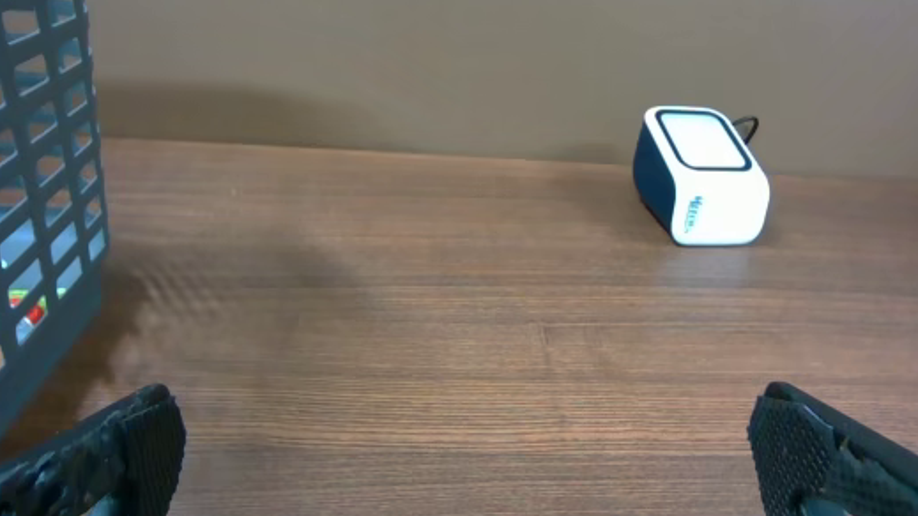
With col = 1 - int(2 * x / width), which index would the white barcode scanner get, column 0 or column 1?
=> Column 0
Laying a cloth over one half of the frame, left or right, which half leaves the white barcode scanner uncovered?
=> Left
